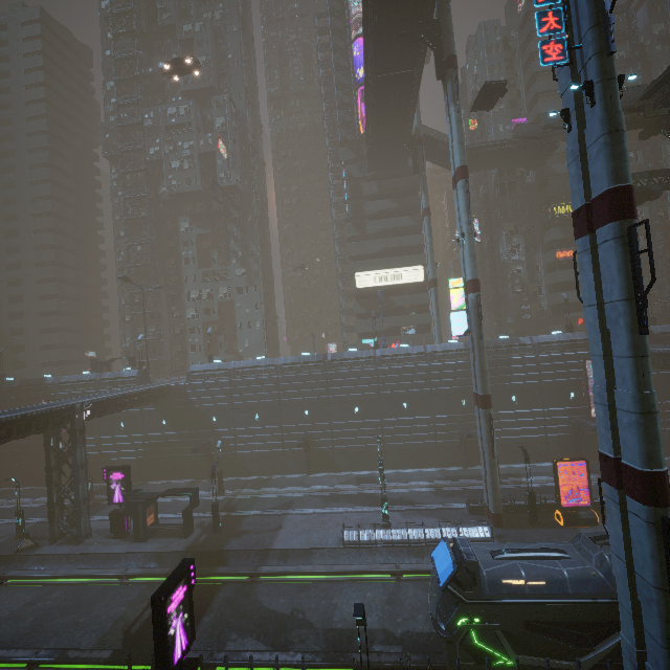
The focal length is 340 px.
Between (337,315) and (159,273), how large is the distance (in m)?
38.1

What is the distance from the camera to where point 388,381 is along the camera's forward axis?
39.2 meters

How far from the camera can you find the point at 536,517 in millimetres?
25578

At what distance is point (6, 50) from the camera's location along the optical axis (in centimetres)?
6225

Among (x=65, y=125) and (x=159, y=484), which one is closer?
(x=159, y=484)

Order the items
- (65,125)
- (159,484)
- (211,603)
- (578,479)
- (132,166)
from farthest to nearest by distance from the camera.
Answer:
(65,125) → (132,166) → (159,484) → (578,479) → (211,603)

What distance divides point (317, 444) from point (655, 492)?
3293 cm

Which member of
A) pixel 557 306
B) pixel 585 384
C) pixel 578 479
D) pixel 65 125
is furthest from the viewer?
pixel 65 125

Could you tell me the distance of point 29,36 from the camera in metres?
61.8

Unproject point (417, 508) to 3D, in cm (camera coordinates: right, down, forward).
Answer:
(729, 1536, 2970)

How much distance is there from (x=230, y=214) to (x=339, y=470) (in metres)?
42.3

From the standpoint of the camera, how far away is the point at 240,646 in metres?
18.5

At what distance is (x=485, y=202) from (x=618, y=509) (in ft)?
160

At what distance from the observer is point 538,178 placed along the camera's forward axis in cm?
4872

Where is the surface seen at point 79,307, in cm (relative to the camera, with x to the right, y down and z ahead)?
(-4909, -532, 6425)

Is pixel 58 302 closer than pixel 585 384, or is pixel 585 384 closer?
pixel 585 384

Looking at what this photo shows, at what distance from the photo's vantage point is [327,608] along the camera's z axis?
20594 mm

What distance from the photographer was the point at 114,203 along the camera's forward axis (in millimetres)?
59250

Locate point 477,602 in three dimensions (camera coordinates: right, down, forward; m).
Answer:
(6.27, 11.73, 14.69)

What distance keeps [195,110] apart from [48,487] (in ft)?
185

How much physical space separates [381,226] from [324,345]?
3552cm

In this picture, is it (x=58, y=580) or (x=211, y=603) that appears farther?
(x=58, y=580)

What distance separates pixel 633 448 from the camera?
1073cm
